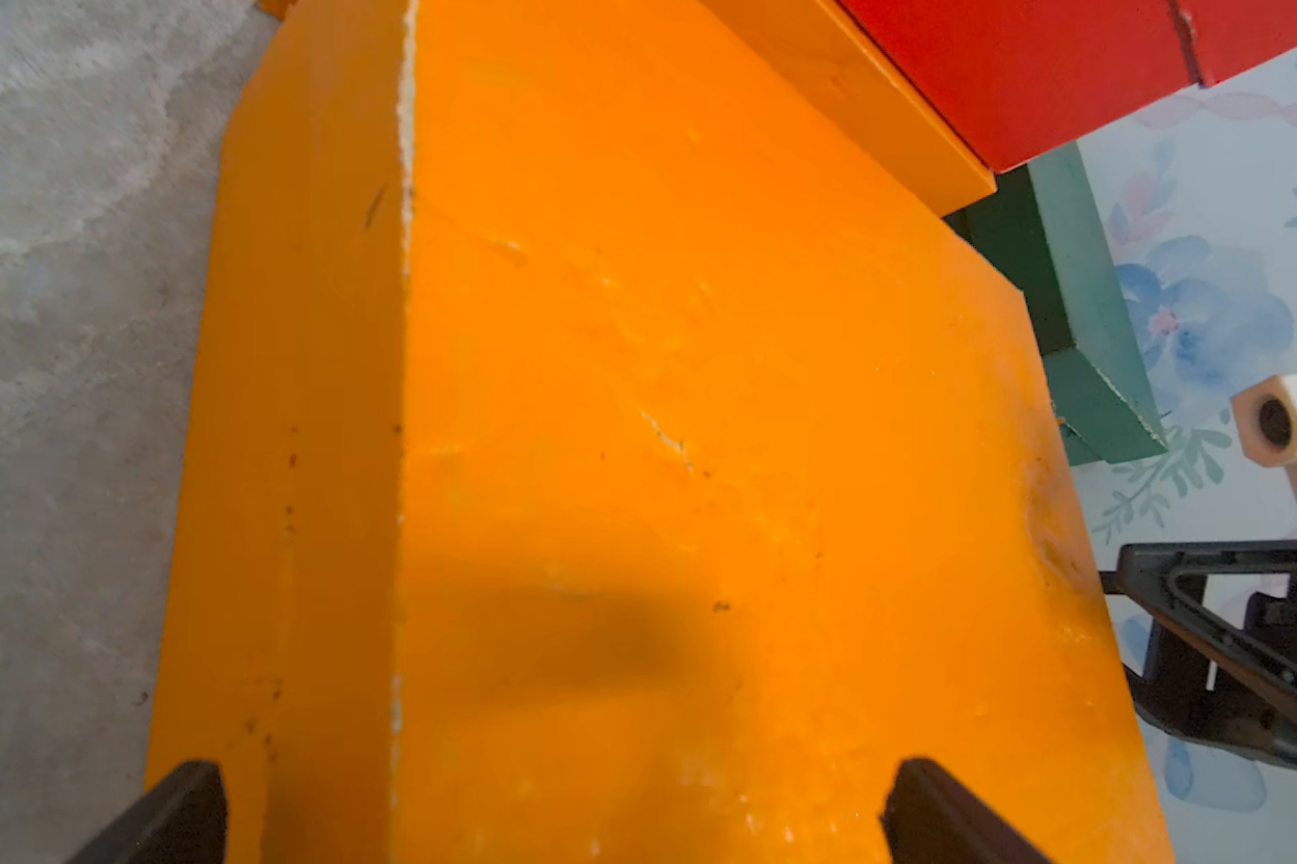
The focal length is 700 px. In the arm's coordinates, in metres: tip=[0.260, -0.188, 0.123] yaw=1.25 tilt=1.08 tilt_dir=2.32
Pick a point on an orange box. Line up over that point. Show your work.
Orange box: at (635, 541)
Going straight down, the gripper lands at: (563, 786)
Error right in the image: about 0.013 m
Error up in the image: about 0.033 m
Image right, in the arm's axes = (cos(yaw), sin(yaw)) = (cos(1.25), sin(1.25)) = (0.315, 0.949)
Image up, in the arm's axes = (-sin(yaw), cos(yaw)) = (-0.949, 0.315)
Move = error right * image right + error up * image up = 0.013 * (0.315, 0.949) + 0.033 * (-0.949, 0.315) = (-0.027, 0.023) m
New position = tip + move = (0.260, -0.188) + (-0.027, 0.023) = (0.233, -0.165) m
Length of the move = sqrt((-0.027)^2 + 0.023^2) = 0.035 m
Lined up already (within 0.02 m)? 0.035 >= 0.02, so no
